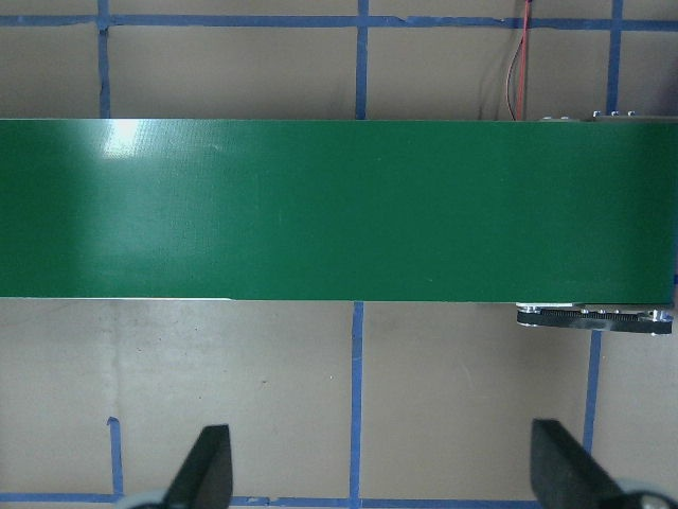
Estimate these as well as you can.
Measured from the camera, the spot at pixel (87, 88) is 46.1 cm away.
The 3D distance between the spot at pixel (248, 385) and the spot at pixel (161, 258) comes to 16.5 cm.
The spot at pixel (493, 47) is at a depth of 45.4 cm.
